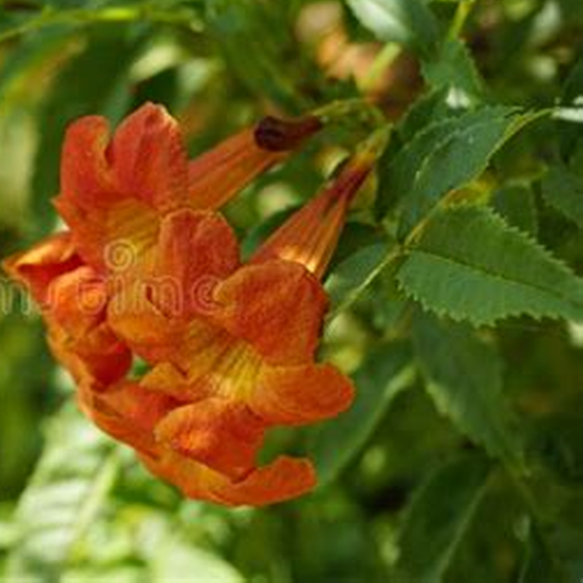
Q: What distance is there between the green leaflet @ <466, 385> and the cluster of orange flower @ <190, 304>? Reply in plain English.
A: It's about 3.3 in.
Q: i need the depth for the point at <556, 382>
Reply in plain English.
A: About 21.2 in from the camera.
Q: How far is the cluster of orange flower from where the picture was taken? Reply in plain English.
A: Looks like 14.8 in.
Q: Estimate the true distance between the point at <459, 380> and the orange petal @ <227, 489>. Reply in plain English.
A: roughly 2.8 in
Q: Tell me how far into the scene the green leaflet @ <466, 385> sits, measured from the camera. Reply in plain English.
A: 17.1 in or so.
